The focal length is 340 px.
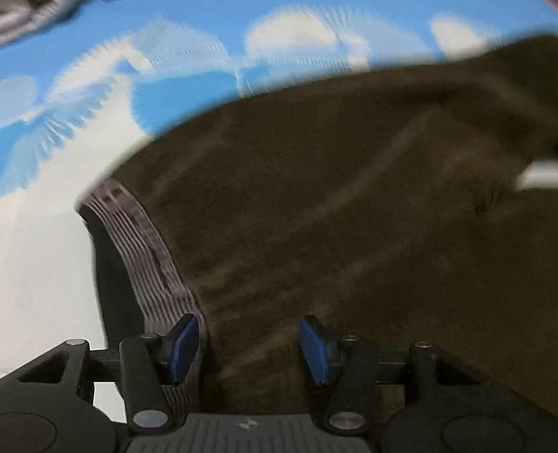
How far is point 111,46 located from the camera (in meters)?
0.424

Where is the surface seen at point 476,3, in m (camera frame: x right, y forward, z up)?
(0.494, 0.566, 0.544)

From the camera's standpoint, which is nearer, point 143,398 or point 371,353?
point 143,398

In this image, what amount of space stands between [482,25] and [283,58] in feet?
1.559

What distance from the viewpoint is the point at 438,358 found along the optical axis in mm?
83

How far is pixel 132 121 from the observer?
32.5 centimetres

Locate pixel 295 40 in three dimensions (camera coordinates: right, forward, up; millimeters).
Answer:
(27, 411, 257)

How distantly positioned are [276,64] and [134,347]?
376 mm

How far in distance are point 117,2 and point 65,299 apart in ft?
2.170

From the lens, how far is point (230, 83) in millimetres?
356

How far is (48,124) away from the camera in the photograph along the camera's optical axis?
333 millimetres

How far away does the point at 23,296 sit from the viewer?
22.2 cm

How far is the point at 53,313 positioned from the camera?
21.6cm

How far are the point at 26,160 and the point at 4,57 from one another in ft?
1.553

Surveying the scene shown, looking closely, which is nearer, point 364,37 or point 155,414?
point 155,414

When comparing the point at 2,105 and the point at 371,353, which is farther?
the point at 2,105

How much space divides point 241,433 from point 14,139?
0.462 m

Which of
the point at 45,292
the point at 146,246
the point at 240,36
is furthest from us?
the point at 240,36

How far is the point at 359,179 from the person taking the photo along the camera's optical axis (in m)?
0.190

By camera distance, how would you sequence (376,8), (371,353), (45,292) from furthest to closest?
(376,8) → (45,292) → (371,353)

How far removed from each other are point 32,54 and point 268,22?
470 mm

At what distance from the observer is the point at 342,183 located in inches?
7.41

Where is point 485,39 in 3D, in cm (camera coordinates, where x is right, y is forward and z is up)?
(39.0, 45.8, 34.8)
